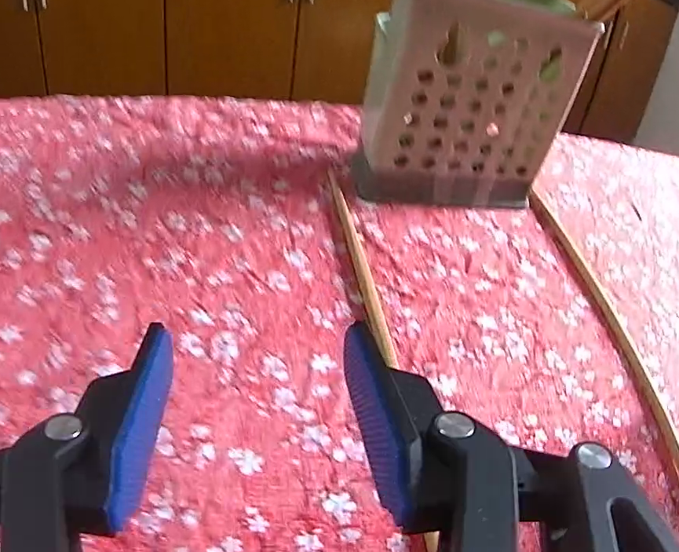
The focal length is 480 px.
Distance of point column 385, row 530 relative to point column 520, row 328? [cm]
12.8 cm
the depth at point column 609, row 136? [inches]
68.1 in
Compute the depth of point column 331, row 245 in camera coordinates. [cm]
26.3 cm
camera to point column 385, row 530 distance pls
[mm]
160 mm
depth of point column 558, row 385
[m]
0.219 m
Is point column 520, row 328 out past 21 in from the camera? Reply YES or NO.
NO
